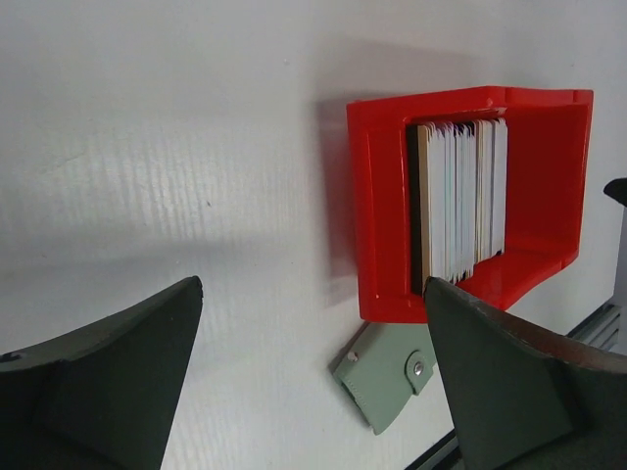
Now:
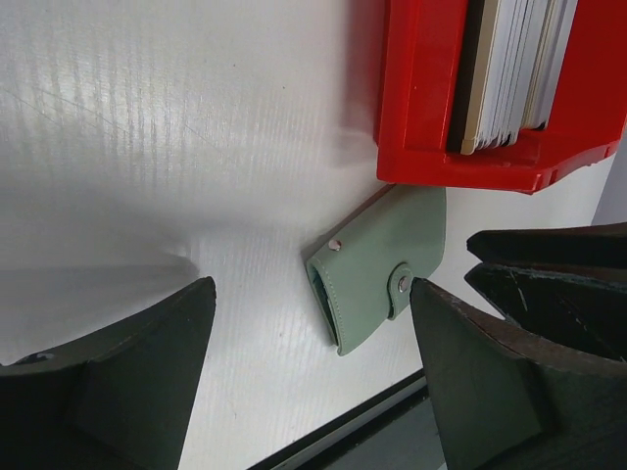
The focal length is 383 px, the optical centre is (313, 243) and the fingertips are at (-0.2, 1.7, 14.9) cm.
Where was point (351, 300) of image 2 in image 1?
[375, 392]
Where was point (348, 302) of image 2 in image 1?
[373, 395]
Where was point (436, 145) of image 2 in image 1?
[401, 292]
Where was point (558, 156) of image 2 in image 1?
[520, 276]
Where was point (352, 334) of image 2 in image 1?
[383, 417]
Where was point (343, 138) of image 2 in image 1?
[331, 286]
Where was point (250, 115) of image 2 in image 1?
[271, 290]
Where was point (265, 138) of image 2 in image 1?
[284, 301]
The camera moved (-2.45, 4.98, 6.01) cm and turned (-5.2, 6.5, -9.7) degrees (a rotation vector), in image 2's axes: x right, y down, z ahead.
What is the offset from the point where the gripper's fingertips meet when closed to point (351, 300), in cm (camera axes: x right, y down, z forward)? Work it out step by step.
Match in image 1: (375, 392)
Lens distortion: small
Without the rotation = (375, 392) rotated by (5.2, -6.5, 9.7) degrees = (308, 357)
Disparity in y = 357 - 300 = 57 px
Pixels from centre = 357 - 243 = 114 px
Depth = (focal length * move down - pixels from centre * move ahead) / disparity = (383 * 4.98 - 114 * 6.01) / 57 = (1907.34 - 685.14) / 57 = 1222.2 / 57 = 21.4 cm
Right of the camera = (x - centre x) * depth / focal length = (351 - 313) * 21.4 / 383 = 2.1 cm
Down from the camera = (y - centre y) * depth / focal length = (300 - 243) * 21.4 / 383 = 3.2 cm
Offset = (right, down, depth) - fingertips = (2.1, 3.2, 21.4) - (-0.2, 1.7, 14.9) = (2.3, 1.5, 6.5) cm
Would the fingertips close on that exact spot? no
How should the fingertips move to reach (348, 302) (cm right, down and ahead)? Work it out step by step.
Match in image 1: (373, 395)
Lens distortion: small
Without the rotation = (373, 395) rotated by (5.2, -6.5, 9.7) degrees = (306, 359)
Disparity in y = 359 - 302 = 57 px
Pixels from centre = 359 - 243 = 116 px
Depth = (focal length * move down - pixels from centre * move ahead) / disparity = (383 * 4.98 - 116 * 6.01) / 57 = (1907.34 - 697.16) / 57 = 1210.18 / 57 = 21.2 cm
Right of the camera = (x - centre x) * depth / focal length = (348 - 313) * 21.2 / 383 = 1.9 cm
Down from the camera = (y - centre y) * depth / focal length = (302 - 243) * 21.2 / 383 = 3.3 cm
Offset = (right, down, depth) - fingertips = (1.9, 3.3, 21.2) - (-0.2, 1.7, 14.9) = (2.1, 1.6, 6.3) cm
Would the fingertips close on that exact spot? no
